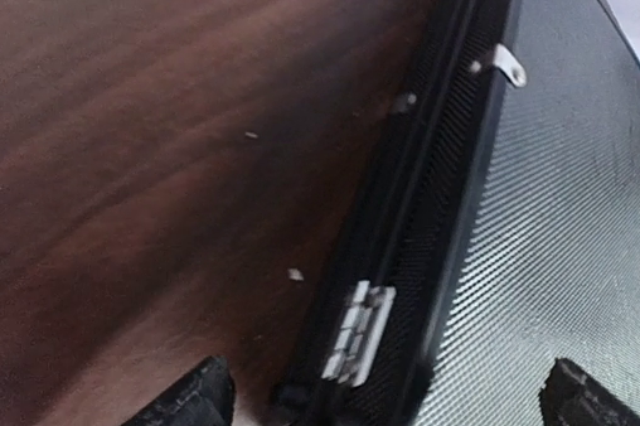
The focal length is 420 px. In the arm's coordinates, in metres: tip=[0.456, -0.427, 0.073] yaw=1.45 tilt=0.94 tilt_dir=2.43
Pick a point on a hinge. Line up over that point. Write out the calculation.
Hinge: at (368, 305)
Where the gripper would land: (363, 379)
Offset right in the image: about 0.011 m
Offset up in the image: about 0.019 m
Image right, in the arm's axes = (cos(yaw), sin(yaw)) = (cos(1.45), sin(1.45)) = (0.121, 0.993)
Image up, in the arm's axes = (-sin(yaw), cos(yaw)) = (-0.993, 0.121)
Move = offset right * image right + offset up * image up = 0.011 * (0.121, 0.993) + 0.019 * (-0.993, 0.121) = (-0.018, 0.013) m
Target = tip + move = (0.456, -0.427) + (-0.018, 0.013) = (0.438, -0.414) m
Distance to move = sqrt((-0.018)^2 + 0.013^2) = 0.022 m
Already lined up (within 0.02 m)? 0.022 >= 0.02, so no
